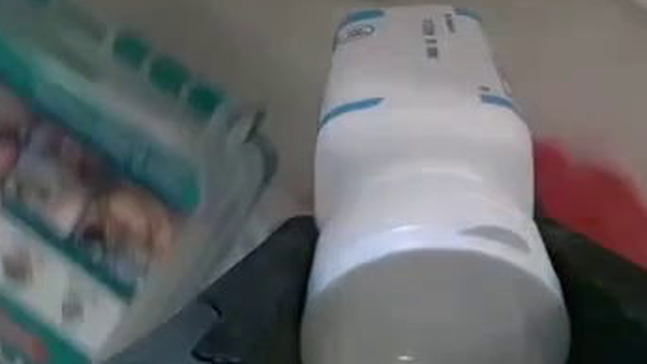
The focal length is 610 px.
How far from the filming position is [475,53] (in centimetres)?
11.8

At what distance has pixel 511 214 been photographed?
8.5cm

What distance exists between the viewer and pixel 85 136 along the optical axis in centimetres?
18.2

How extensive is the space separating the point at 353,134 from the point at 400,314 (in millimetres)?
32

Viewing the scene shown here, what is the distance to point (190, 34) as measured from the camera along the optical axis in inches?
10.46

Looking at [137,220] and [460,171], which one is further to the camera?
[137,220]

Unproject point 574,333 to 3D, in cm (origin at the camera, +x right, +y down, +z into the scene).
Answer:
(3.4, 2.0, 8.2)

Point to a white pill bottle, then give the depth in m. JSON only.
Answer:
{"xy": [422, 248], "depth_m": 0.078}

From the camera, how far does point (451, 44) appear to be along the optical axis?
0.393ft

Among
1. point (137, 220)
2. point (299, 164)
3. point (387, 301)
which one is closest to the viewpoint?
point (387, 301)

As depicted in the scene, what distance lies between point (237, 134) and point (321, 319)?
0.112 meters

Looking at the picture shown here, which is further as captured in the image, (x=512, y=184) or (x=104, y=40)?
(x=104, y=40)

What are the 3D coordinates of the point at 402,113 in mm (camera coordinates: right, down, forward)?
(13, -11, 100)

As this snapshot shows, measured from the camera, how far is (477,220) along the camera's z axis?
0.081 m

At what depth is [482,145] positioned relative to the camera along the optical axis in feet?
0.315

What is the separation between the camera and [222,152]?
18.1 cm

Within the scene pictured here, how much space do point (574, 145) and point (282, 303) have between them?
7.63 inches

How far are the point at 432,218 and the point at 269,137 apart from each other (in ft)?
0.611
